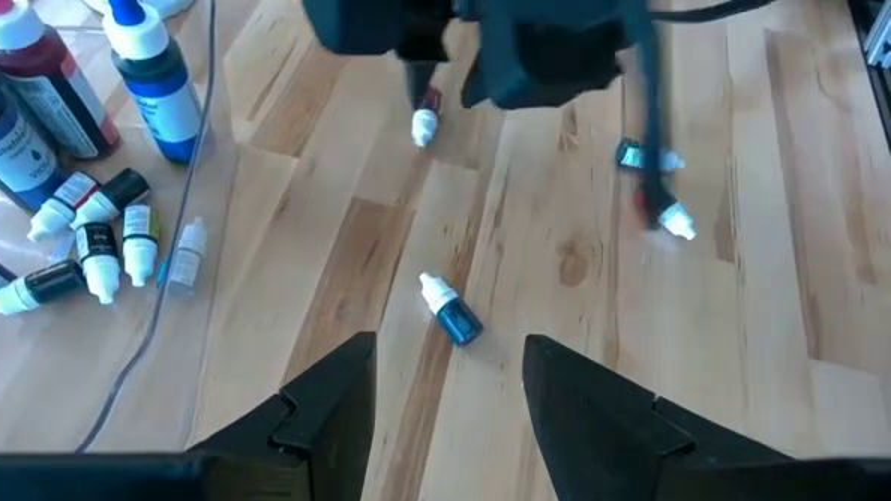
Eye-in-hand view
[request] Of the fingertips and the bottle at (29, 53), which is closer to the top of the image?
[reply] the bottle at (29, 53)
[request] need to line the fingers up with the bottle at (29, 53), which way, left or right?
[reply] left
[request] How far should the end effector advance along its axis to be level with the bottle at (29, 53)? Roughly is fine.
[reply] 0.18 m
